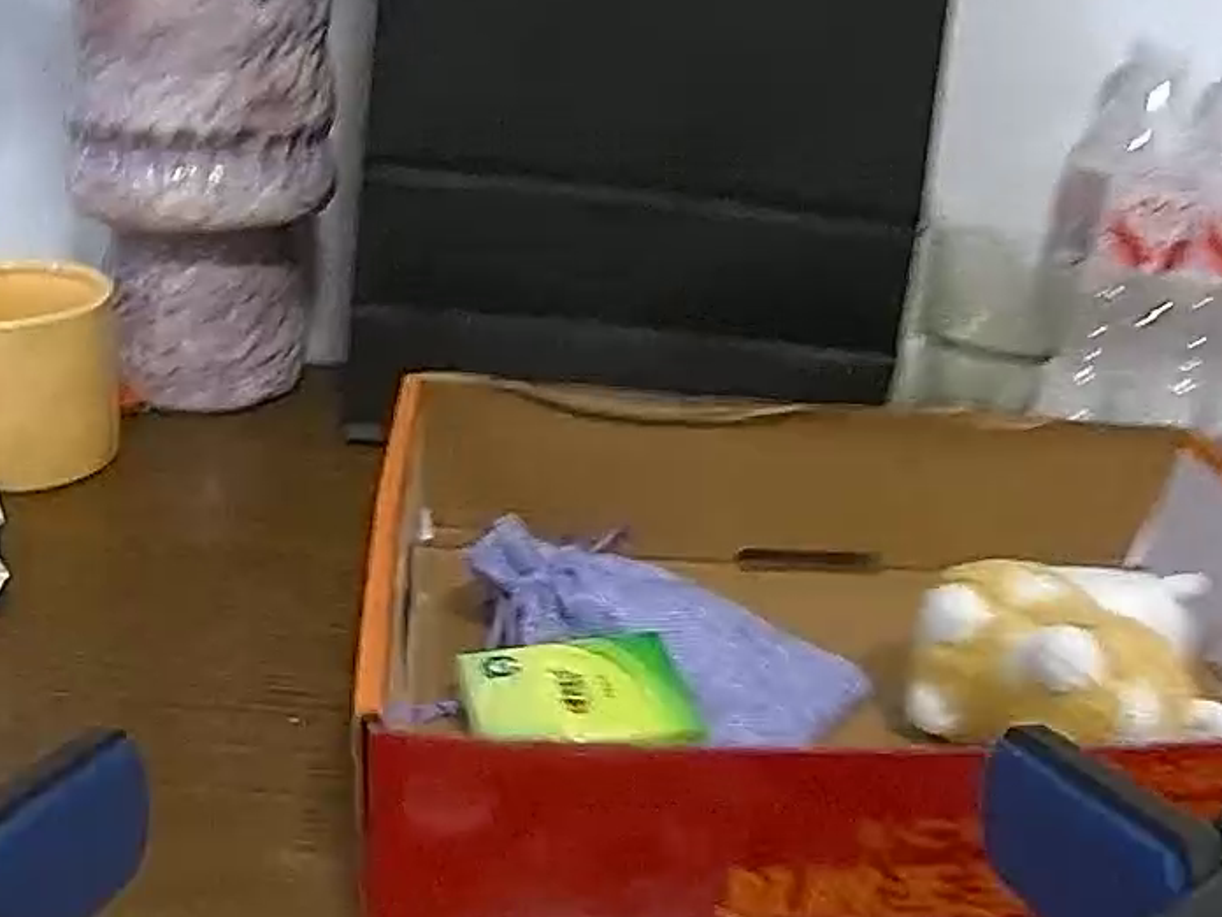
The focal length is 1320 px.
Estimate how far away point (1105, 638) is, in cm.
36.4
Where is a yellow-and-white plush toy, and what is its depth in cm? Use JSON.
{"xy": [1068, 656], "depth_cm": 35.5}
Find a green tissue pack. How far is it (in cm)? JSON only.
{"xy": [576, 691], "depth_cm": 38.7}
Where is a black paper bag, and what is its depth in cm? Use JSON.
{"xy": [664, 85], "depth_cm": 56.6}
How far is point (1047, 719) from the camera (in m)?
0.353
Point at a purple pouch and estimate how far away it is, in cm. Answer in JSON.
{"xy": [664, 629], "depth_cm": 43.1}
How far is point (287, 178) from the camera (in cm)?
59.1
